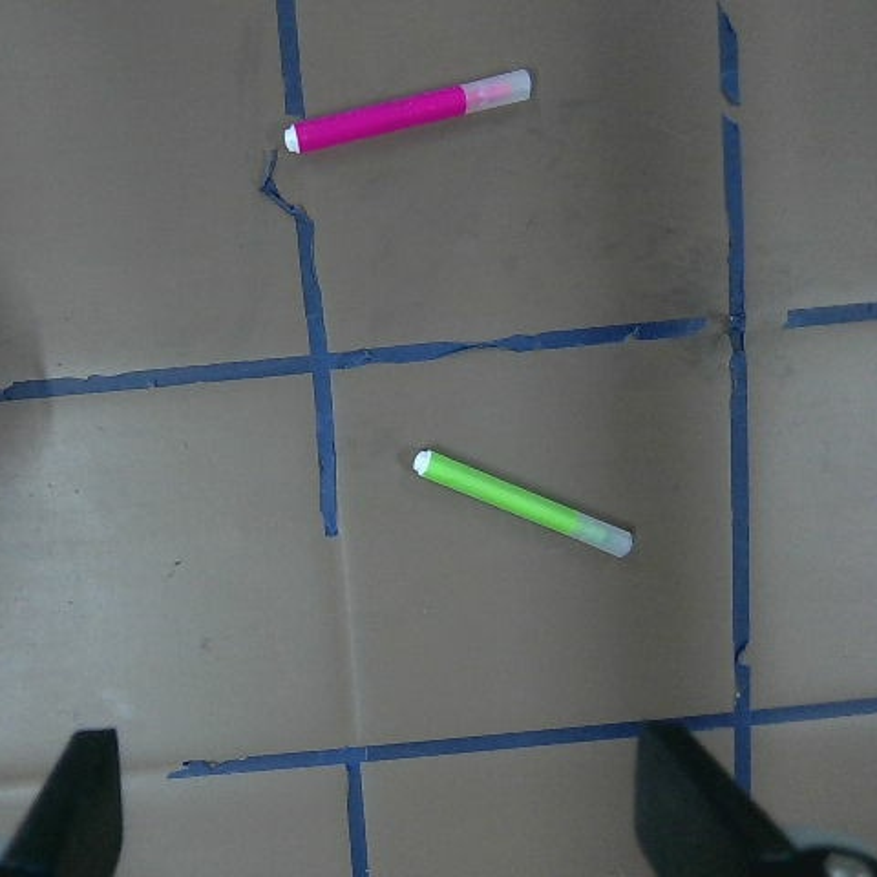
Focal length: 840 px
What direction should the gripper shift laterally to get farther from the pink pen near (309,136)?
right
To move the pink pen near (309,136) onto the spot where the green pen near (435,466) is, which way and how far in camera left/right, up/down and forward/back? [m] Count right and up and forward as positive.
[0.071, -0.179, 0.024]
